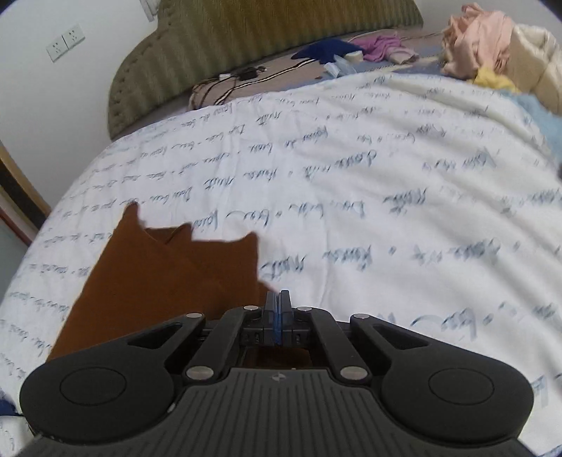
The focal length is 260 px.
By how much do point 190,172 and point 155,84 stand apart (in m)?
0.827

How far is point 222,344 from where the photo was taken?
0.219 ft

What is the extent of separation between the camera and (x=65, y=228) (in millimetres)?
403

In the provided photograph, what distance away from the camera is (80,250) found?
1.147 feet

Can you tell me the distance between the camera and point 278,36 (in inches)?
39.80

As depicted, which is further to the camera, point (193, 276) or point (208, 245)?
point (208, 245)

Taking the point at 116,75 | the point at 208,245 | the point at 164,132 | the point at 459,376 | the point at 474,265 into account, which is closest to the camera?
the point at 459,376

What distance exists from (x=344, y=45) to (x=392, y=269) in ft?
3.067

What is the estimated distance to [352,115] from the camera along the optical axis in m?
0.361

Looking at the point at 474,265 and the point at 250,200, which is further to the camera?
the point at 250,200

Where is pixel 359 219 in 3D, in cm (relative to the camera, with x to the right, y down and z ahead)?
(7.7, -1.7, 24.9)

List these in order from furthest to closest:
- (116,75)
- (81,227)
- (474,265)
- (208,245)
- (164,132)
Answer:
(116,75) > (164,132) > (81,227) > (208,245) > (474,265)

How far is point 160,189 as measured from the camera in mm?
388

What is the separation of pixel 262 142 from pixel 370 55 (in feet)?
2.286

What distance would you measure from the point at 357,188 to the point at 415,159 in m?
0.085

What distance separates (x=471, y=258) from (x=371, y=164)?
160mm

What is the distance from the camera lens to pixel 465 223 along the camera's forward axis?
0.203m

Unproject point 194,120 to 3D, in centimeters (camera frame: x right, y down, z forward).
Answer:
(-18.1, -24.2, 49.1)

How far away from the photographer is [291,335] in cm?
9.8

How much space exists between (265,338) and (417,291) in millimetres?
147

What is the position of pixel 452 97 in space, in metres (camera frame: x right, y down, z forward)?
(0.285, -0.230, 0.319)

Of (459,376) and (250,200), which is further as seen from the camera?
(250,200)

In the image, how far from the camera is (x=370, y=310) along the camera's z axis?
19.1 centimetres
